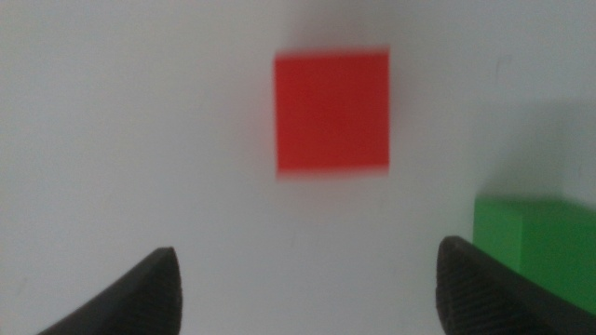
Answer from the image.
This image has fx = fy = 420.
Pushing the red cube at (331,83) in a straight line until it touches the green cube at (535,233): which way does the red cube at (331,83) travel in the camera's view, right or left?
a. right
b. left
a
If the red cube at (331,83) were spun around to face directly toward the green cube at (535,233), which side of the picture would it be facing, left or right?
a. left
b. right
b
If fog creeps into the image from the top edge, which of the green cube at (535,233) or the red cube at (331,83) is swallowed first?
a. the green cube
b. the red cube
b
